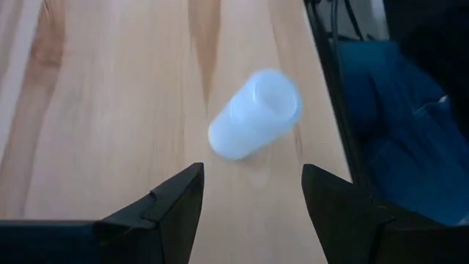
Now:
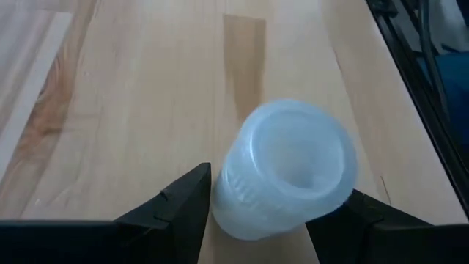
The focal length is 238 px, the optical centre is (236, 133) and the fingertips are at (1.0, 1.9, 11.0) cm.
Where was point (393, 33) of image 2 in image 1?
[316, 16]
